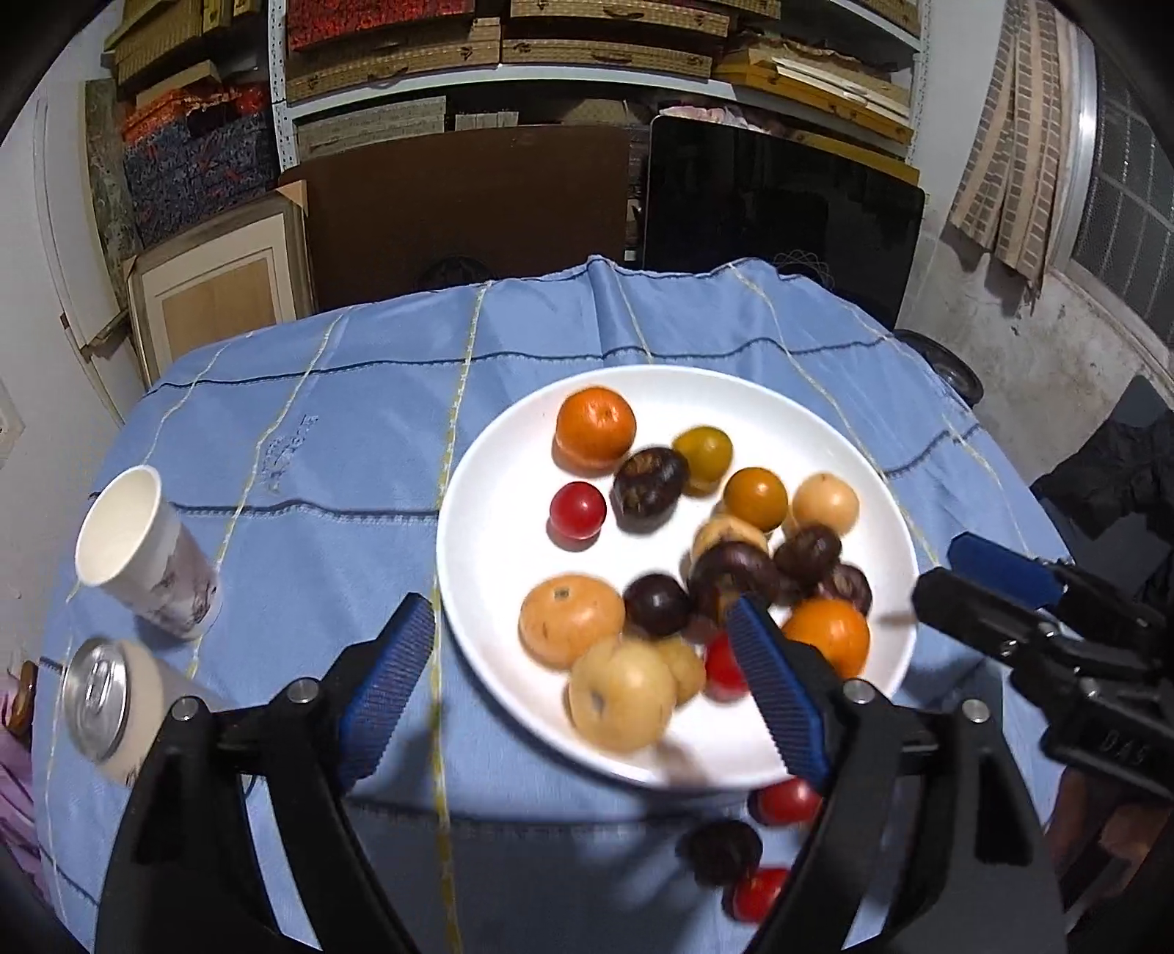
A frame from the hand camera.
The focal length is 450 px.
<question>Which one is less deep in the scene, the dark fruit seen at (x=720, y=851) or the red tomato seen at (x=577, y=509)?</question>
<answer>dark fruit</answer>
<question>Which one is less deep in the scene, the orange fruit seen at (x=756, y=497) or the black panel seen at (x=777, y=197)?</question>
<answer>orange fruit</answer>
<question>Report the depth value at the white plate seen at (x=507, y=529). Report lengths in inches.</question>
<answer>9.2</answer>
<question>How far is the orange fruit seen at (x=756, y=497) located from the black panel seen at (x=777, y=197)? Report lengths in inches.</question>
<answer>45.0</answer>
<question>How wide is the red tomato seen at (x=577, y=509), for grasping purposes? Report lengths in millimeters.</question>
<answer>28</answer>
